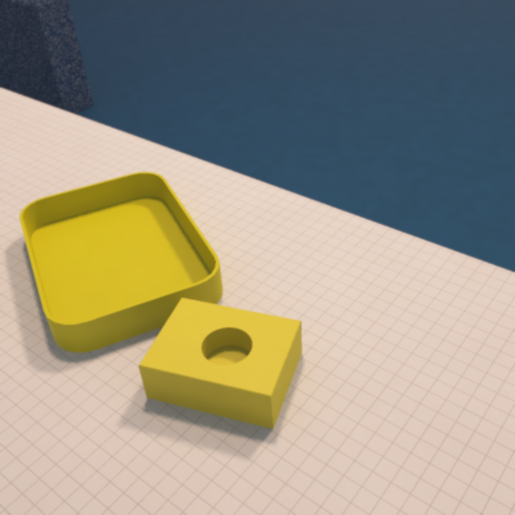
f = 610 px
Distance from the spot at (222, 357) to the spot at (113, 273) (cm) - 11.8cm
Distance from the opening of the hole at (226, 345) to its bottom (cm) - 1.4cm
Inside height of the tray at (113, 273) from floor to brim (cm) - 2.1cm
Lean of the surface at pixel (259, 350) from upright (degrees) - 90°
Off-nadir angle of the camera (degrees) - 52°
